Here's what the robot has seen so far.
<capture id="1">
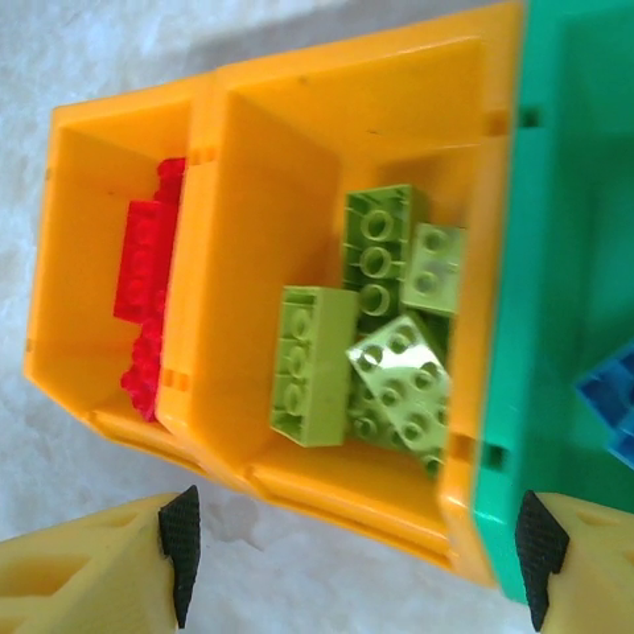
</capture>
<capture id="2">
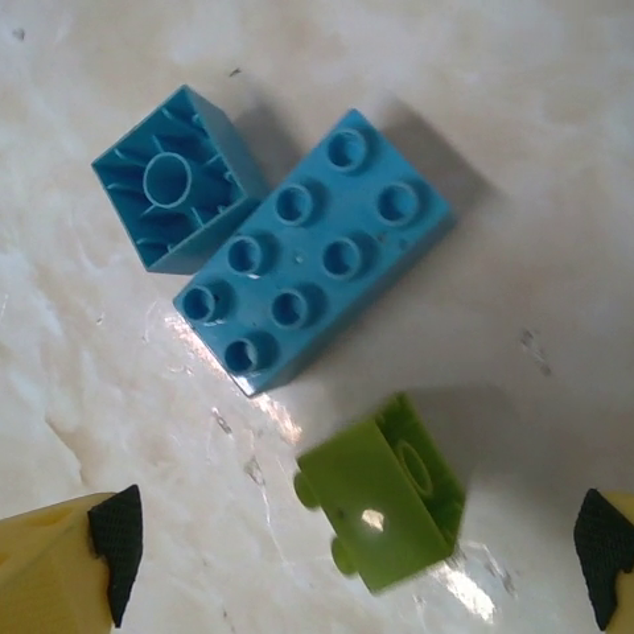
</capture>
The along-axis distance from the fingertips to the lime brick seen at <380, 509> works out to 0.7 centimetres.
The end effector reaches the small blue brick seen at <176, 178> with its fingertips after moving 4.4 centimetres to the left, 4.9 centimetres up and 6.1 centimetres forward.
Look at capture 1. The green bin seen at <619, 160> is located 16.9 centimetres from the end effector's fingertips.
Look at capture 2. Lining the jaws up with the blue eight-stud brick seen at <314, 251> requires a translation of 0.9 centimetres to the left and 3.6 centimetres up.
